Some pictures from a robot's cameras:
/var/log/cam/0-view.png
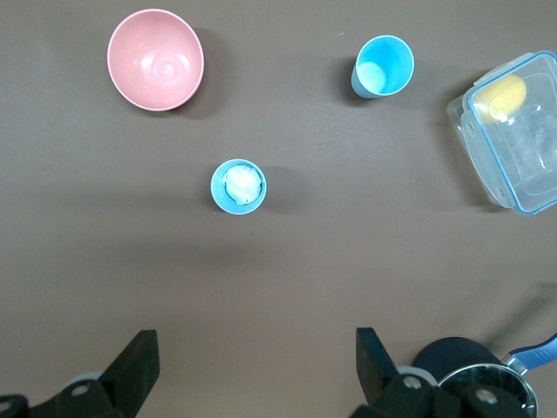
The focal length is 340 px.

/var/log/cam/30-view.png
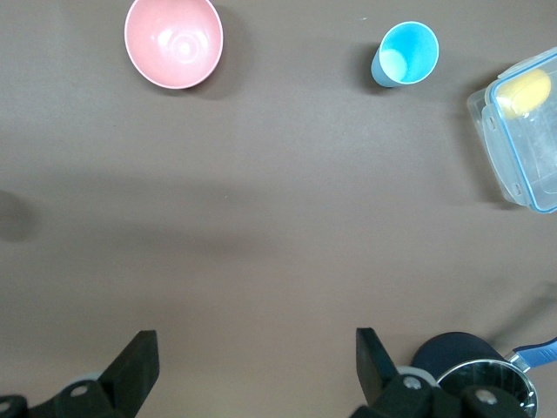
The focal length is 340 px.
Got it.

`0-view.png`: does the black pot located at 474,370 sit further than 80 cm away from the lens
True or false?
False
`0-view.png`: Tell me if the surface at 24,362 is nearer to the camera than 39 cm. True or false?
False
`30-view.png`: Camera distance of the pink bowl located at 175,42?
49.1 cm
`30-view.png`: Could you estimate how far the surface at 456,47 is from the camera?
50.6 cm
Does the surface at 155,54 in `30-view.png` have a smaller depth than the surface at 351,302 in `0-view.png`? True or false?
True
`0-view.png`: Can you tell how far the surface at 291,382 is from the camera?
60.1 cm
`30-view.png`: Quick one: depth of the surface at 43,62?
51.3 cm
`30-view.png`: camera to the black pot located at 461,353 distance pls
52.9 cm
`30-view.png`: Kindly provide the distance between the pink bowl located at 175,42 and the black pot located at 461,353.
64.8 cm
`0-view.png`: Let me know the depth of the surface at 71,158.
53.8 cm
